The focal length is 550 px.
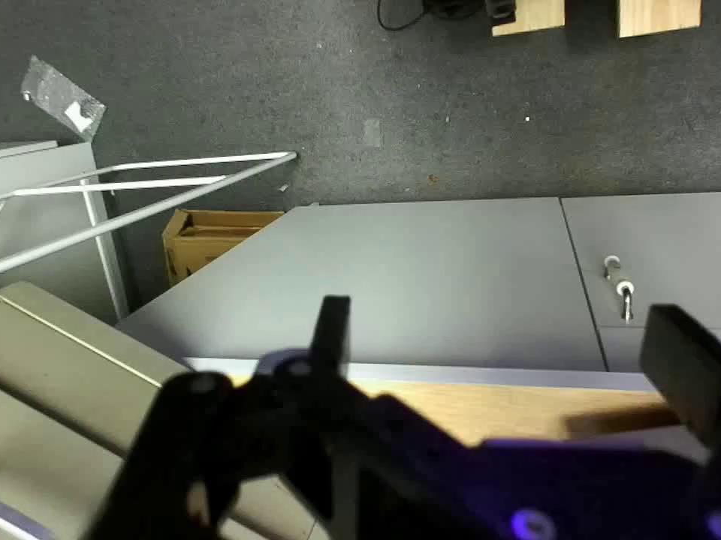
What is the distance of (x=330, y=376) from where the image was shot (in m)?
0.115

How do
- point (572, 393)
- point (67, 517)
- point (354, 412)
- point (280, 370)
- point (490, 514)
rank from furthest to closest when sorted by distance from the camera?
point (572, 393) → point (67, 517) → point (280, 370) → point (354, 412) → point (490, 514)

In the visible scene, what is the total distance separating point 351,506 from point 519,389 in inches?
15.60

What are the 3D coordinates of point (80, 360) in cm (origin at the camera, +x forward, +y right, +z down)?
(50.7, -25.1, 8.2)

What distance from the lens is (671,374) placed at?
0.463 feet

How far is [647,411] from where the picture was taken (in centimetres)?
43.9

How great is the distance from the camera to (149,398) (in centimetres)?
49.6

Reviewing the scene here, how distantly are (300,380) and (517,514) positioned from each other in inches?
2.15

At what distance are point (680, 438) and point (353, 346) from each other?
1.080ft

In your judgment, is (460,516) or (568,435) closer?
(460,516)

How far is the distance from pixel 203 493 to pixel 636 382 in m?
0.444

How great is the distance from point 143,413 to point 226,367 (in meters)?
0.103

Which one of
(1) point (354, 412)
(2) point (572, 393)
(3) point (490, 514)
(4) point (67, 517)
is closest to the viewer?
(3) point (490, 514)

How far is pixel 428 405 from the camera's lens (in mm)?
500

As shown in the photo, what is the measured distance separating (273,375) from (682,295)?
2.113ft

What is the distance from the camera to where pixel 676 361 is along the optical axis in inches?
5.46

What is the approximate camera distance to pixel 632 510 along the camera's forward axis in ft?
0.263

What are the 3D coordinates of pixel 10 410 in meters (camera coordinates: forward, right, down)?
(0.435, -0.268, 0.108)

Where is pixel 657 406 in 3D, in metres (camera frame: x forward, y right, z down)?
(0.435, 0.240, 0.111)

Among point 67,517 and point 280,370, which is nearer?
point 280,370

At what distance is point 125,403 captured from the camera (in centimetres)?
48.2

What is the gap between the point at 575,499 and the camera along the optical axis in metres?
0.081

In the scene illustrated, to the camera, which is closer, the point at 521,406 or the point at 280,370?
the point at 280,370
